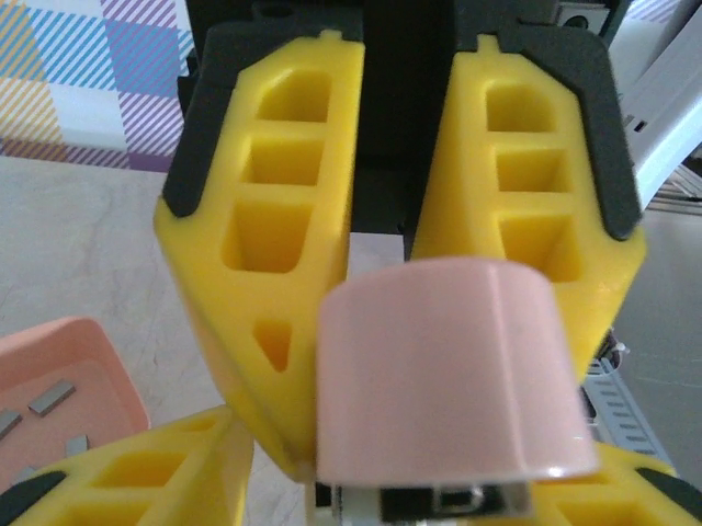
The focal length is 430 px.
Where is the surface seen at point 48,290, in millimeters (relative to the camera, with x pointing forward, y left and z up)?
(388, 269, -24)

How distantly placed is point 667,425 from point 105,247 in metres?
0.555

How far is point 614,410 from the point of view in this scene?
373 mm

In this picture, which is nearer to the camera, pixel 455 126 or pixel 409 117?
pixel 455 126

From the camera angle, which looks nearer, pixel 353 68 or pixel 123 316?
pixel 353 68

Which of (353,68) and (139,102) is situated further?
(139,102)

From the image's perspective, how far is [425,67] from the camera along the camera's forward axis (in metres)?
0.094

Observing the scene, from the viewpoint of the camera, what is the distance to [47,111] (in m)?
0.599

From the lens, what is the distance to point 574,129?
65 mm

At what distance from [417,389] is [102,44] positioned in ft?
2.199

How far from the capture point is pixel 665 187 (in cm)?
76.0

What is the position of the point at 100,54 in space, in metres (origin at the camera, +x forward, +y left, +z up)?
(0.554, 0.318, 0.273)

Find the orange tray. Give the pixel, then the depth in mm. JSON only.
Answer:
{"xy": [104, 363], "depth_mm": 327}

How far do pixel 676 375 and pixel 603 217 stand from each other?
467 mm

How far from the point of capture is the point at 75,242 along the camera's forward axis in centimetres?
44.4

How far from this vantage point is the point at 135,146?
634 millimetres

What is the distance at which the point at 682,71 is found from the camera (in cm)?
28.0

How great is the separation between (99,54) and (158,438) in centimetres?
63.6
